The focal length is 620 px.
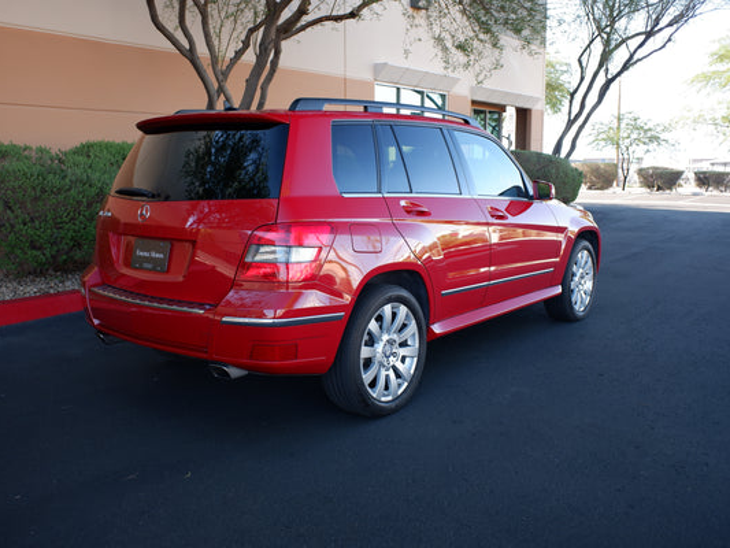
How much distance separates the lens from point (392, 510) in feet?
8.74

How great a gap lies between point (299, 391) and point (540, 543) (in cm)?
201

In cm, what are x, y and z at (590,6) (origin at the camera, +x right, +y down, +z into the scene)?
(639, -757, 1765)

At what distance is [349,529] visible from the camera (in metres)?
2.53

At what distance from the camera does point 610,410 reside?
374cm

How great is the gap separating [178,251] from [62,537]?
56.7 inches

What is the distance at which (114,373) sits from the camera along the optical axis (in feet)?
14.4

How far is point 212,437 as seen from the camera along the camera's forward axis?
3368 mm

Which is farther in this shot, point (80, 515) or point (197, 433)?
point (197, 433)

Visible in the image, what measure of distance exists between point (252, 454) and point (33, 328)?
352 cm

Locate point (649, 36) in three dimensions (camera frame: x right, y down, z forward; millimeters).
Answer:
(8425, -7031, 18511)

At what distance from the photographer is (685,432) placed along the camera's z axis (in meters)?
3.43

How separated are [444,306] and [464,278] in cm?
27

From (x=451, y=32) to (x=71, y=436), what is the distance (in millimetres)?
12815

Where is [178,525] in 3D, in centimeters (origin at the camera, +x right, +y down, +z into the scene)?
(-77, 104, 255)

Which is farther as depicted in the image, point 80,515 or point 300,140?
point 300,140

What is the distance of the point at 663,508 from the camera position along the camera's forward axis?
268cm

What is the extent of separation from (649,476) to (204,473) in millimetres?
2118

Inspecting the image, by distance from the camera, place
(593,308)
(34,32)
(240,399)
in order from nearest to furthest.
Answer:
(240,399)
(593,308)
(34,32)

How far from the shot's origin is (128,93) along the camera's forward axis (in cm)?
1024

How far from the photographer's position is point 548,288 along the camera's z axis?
5.48 metres

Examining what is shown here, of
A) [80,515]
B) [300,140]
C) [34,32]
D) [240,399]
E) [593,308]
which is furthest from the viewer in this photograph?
[34,32]

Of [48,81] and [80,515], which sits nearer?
[80,515]
